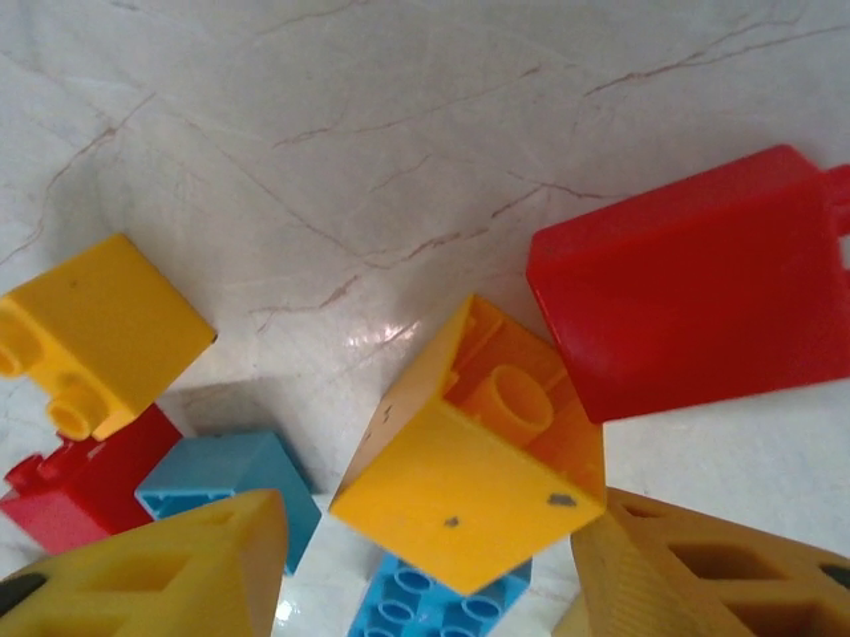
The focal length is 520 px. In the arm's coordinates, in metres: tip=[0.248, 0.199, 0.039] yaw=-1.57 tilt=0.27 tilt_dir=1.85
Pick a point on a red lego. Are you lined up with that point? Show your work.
Red lego: at (697, 291)
Going straight down, the gripper lands at: (427, 516)
Offset right in the image ≈ 0.035 m
Offset up in the image ≈ 0.045 m
Image right, in the arm's axes = (cos(yaw), sin(yaw)) = (cos(-1.57), sin(-1.57)) = (0.001, -1.000)
Image up, in the arm's axes = (-sin(yaw), cos(yaw)) = (1.000, 0.001)
Move = offset right × image right + offset up × image up = 0.035 × (0.001, -1.000) + 0.045 × (1.000, 0.001) = (0.045, -0.035) m
Target = tip + move = (0.248, 0.199) + (0.045, -0.035) = (0.293, 0.164) m
Distance to move = √(0.045² + (-0.035)²) = 0.057 m
Lined up (within 0.02 m)? 0.057 ≥ 0.02, so no
